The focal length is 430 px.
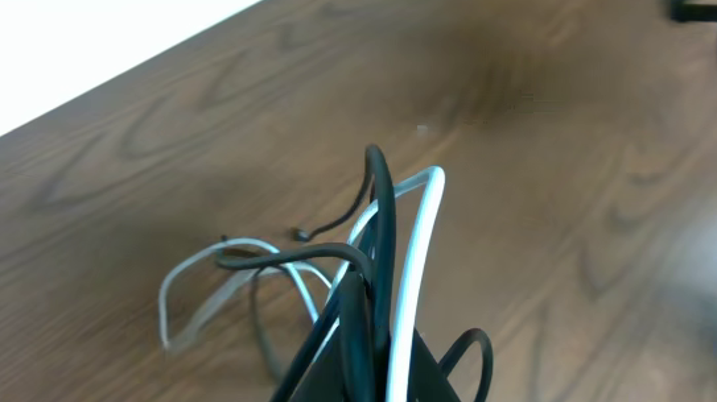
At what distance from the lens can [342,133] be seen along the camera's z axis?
50.1 centimetres

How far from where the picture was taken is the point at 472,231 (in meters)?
0.449

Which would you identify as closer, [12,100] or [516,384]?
[516,384]

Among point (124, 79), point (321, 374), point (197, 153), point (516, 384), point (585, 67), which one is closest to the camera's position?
point (321, 374)

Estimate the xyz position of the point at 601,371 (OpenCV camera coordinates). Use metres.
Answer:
(0.226, 0.158, 0.385)

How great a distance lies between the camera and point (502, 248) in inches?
17.41

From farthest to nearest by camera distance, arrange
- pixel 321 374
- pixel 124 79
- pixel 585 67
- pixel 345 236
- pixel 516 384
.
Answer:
1. pixel 585 67
2. pixel 124 79
3. pixel 345 236
4. pixel 516 384
5. pixel 321 374

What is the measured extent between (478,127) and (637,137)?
0.216 m

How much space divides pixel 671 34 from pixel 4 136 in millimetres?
920

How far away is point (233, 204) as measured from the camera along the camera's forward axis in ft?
1.450

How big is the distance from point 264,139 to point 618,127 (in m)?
0.452

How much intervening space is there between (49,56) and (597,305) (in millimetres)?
613

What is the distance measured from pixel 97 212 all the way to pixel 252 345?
0.205 meters

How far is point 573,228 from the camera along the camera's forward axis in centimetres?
46.2

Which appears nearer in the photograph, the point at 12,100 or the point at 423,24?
the point at 12,100

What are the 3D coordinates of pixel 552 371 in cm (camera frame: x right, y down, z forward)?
(17.8, 15.6, 38.2)

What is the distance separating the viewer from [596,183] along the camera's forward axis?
1.625 feet

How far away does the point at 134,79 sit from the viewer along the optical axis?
51.6cm

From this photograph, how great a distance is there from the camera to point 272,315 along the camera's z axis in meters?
0.389

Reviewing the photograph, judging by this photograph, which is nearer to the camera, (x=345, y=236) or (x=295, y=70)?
(x=345, y=236)

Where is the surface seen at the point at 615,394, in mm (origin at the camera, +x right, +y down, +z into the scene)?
(234, 177, 376)

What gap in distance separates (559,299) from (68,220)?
484 mm

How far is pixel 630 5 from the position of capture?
2.268ft
